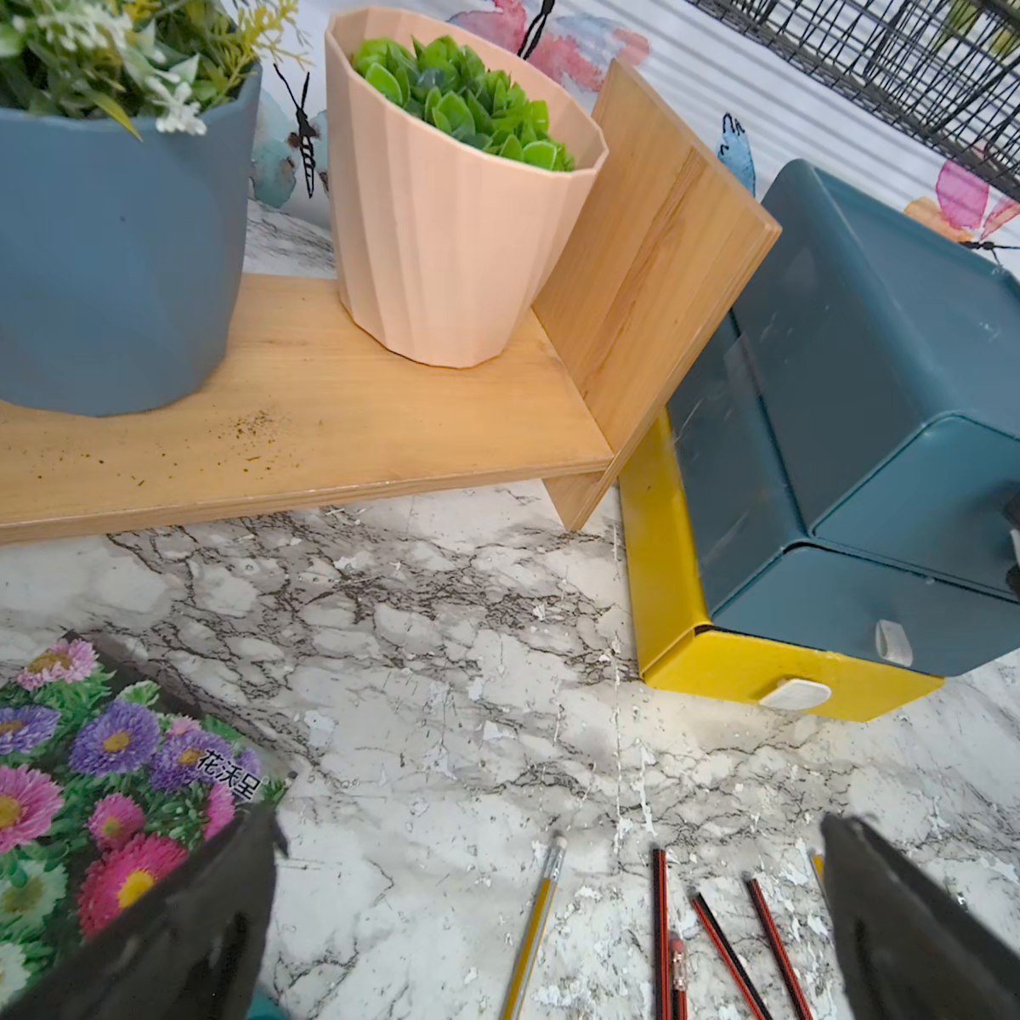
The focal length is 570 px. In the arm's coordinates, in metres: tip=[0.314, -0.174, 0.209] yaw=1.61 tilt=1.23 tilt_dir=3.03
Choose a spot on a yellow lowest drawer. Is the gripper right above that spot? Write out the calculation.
Yellow lowest drawer: at (704, 660)
Where the gripper would land: (349, 973)
Gap right in the image ~ 0.156 m
Gap up in the image ~ 0.134 m
Image right, in the arm's axes = (cos(yaw), sin(yaw)) = (cos(1.61), sin(1.61)) = (-0.039, 0.999)
Image up, in the arm's axes = (-sin(yaw), cos(yaw)) = (-0.999, -0.039)
Move = gap right * image right + gap up * image up = 0.156 * (-0.039, 0.999) + 0.134 * (-0.999, -0.039) = (-0.140, 0.151) m
Goal = tip + move = (0.314, -0.174) + (-0.140, 0.151) = (0.174, -0.023) m
Distance to move = sqrt((-0.140)**2 + 0.151**2) = 0.206 m
Lined up (within 0.02 m)? 0.206 >= 0.02, so no
